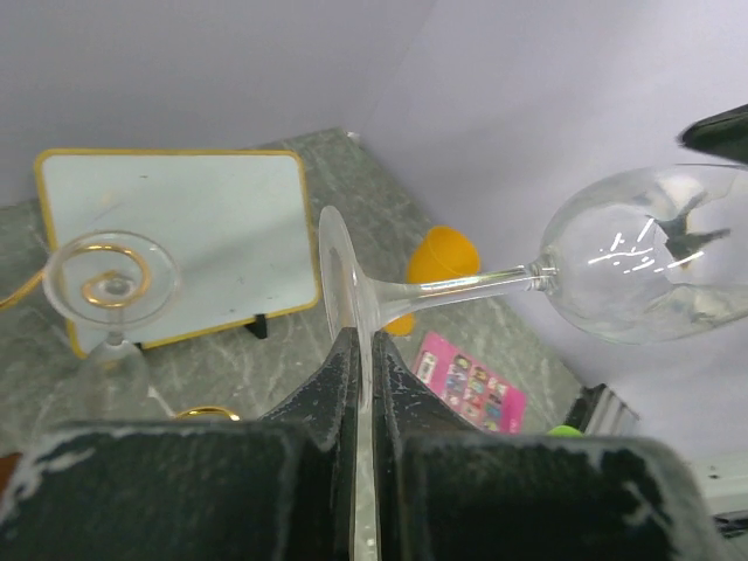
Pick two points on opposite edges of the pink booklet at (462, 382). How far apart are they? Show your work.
True span ≈ 19.6 cm
Edges: (419, 352), (520, 424)
Apparent span = √((520 - 419)² + (424 - 352)²) = 124 px
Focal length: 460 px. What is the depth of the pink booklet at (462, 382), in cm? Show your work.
Distance = focal length · true span / apparent span = 460 · 19.6 / 124 = 72.7 cm
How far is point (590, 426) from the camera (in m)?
0.788
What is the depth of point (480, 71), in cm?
78.2
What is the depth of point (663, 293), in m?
0.150
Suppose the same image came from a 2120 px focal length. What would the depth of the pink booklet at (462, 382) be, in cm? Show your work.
Distance = focal length · true span / apparent span = 2120 · 19.6 / 124 = 335.1 cm
